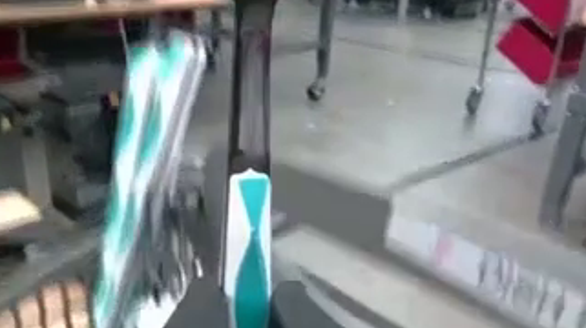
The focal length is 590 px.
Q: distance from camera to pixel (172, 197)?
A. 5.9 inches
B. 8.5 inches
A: B
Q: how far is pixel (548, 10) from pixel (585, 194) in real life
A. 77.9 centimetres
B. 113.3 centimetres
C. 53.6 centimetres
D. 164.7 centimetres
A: B
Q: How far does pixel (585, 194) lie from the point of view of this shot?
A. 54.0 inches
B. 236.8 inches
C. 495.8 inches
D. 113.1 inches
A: D
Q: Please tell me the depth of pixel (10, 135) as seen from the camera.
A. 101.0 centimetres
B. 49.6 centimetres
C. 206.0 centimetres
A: C
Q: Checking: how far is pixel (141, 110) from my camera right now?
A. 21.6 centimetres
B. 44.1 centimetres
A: A
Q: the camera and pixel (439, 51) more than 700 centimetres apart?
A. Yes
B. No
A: B
